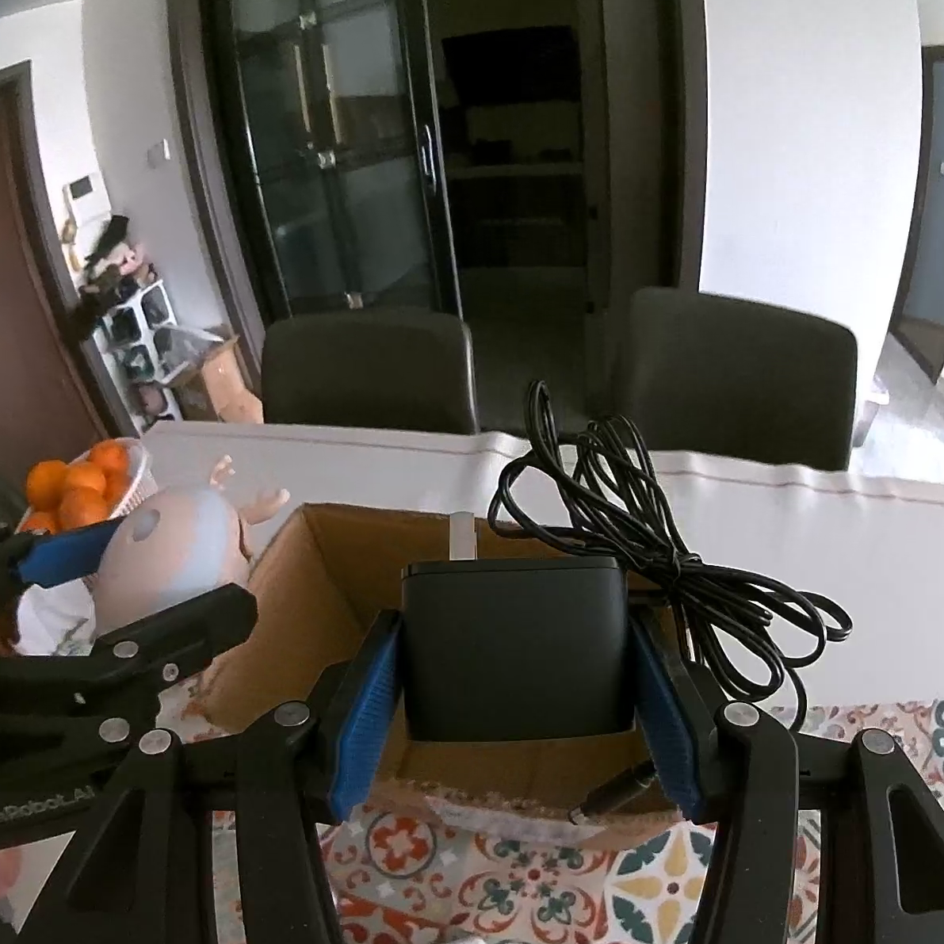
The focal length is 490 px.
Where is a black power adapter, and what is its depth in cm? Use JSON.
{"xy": [510, 647], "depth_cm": 10.3}
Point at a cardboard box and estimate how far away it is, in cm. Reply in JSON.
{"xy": [320, 583], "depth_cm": 32.0}
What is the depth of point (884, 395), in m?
1.425
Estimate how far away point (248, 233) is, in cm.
135.7
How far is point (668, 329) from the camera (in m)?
0.645
